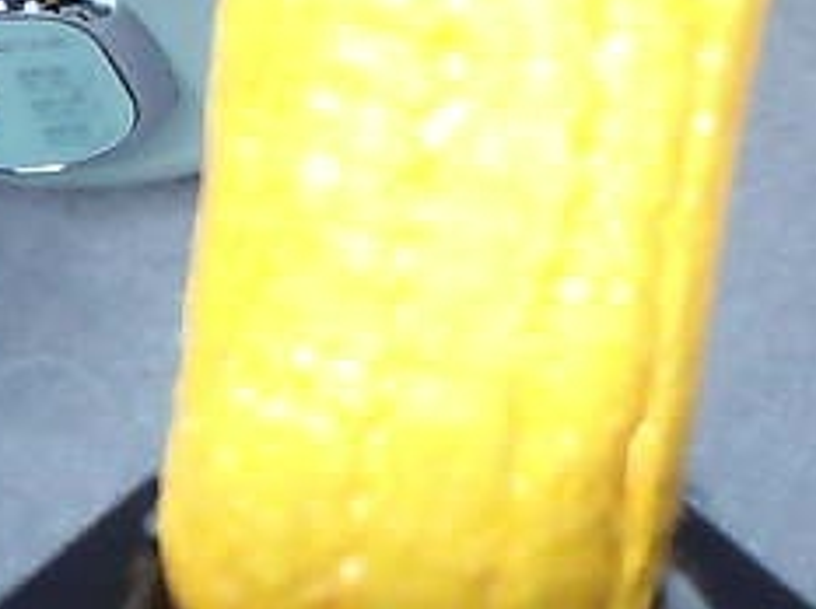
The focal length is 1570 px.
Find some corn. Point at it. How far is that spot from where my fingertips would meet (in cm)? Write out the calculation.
Where the fingertips would meet: pixel (436, 594), depth ≈ 12.3 cm
Corn: pixel (485, 117), depth ≈ 9.6 cm
Ahead = object depth − fingertip depth = 9.6 − 12.3 = -2.7 cm
Right of the fingertips ≈ 0.3 cm
Down from the fingertips ≈ -3.6 cm
Total distance = √(ahead² + right² + down²) = √((-2.7)² + 0.3² + (-3.6)²) = 4.5 cm
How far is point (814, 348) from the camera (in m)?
0.428
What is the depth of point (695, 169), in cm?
9.9
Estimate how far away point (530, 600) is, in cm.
10.2
